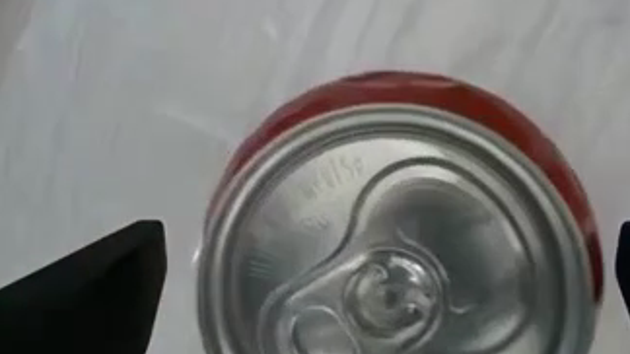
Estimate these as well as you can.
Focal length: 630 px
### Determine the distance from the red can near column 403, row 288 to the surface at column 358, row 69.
The surface at column 358, row 69 lies at a distance from the red can near column 403, row 288 of about 121 millimeters.

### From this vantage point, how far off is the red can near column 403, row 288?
The z-distance from the camera to the red can near column 403, row 288 is 99 millimeters.

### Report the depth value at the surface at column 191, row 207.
Relative to the camera, the surface at column 191, row 207 sits at a depth of 220 millimeters.

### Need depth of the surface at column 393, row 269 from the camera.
The surface at column 393, row 269 appears at a camera distance of 100 millimeters.

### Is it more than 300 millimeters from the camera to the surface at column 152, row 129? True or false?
False

